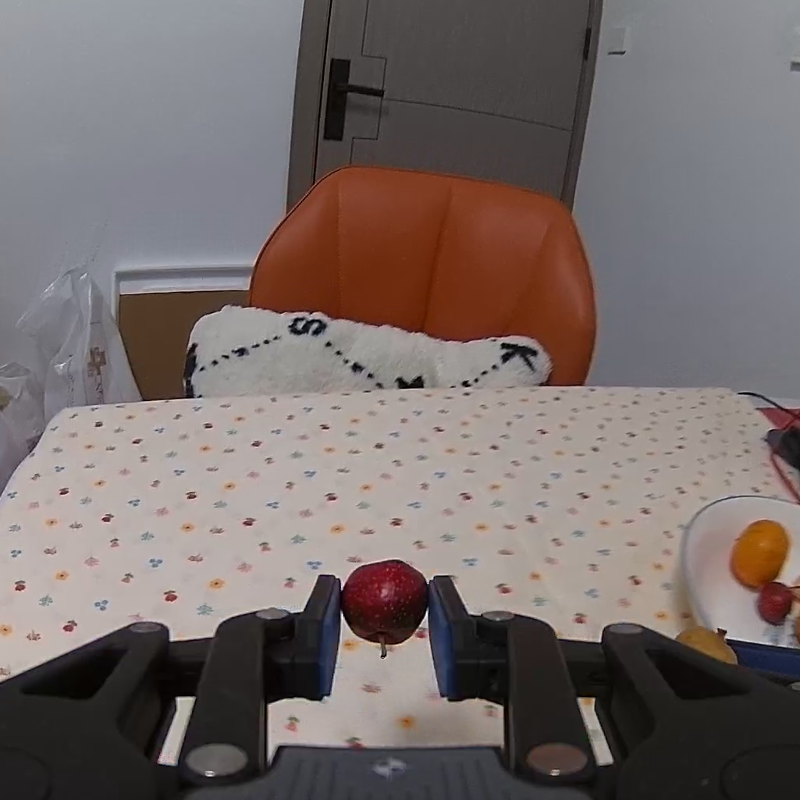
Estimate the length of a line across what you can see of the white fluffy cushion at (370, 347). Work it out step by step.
Real span ≈ 46.2 cm
Edge pixels: (186, 353), (537, 342)
Apparent span = √((537 - 186)² + (353 - 342)²) = 351 px
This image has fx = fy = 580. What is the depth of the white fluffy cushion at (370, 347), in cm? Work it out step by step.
Depth = focal length · real span / apparent span = 580 · 46.2 / 351 = 76.3 cm
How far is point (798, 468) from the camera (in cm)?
46.2
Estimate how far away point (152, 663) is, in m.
0.087
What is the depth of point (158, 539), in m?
0.317
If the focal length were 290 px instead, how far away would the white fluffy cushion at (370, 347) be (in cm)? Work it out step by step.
Depth = focal length · real span / apparent span = 290 · 46.2 / 351 = 38.2 cm
